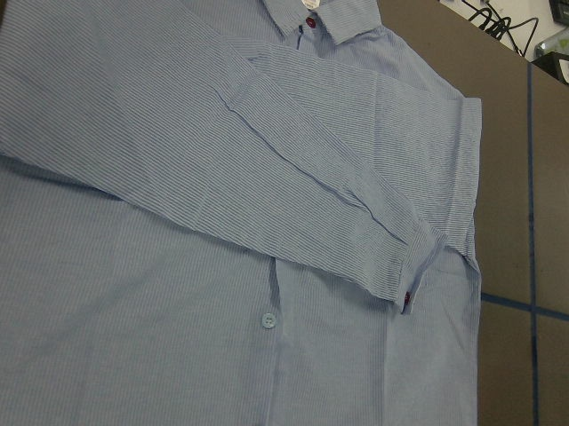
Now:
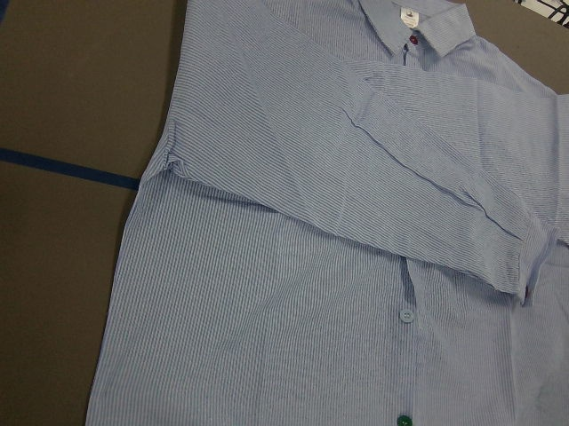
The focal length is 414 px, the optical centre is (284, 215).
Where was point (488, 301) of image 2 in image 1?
[366, 306]
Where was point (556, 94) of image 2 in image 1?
[464, 96]
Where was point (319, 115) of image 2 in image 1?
[188, 95]
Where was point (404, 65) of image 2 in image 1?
[297, 48]
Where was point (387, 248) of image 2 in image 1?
[253, 247]
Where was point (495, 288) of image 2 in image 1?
[372, 294]
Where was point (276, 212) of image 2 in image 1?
[120, 200]
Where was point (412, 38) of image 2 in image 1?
[309, 21]
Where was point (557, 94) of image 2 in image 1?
[465, 97]
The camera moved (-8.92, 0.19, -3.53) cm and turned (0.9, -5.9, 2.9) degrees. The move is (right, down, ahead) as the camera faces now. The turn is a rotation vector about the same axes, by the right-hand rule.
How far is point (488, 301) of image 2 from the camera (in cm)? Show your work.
Same point in image 1: (366, 306)
Lens distortion: small
With the camera's turn undone = (366, 306) rotated by (-0.9, 5.9, -2.9) degrees = (417, 310)
Disparity in x = 417 − 488 = -71 px
Pixels from centre = 417 − 284 = 133 px
Depth = (focal length × move right − pixels from centre × move ahead) / disparity = (414 × (-8.92) − 133 × (-3.53)) / (-71) = (-3692.88 − (-469.49)) / (-71) = -3223.39 / (-71) = 45.4 cm
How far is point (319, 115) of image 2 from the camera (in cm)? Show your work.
Same point in image 1: (188, 95)
Lens distortion: small
With the camera's turn undone = (188, 95) rotated by (-0.9, 5.9, -2.9) degrees = (227, 108)
Disparity in x = 227 − 319 = -92 px
Pixels from centre = 227 − 284 = -57 px
Depth = (focal length × move right − pixels from centre × move ahead) / disparity = (414 × (-8.92) − (-57) × (-3.53)) / (-92) = (-3692.88 − 201.21) / (-92) = -3894.09 / (-92) = 42.3 cm
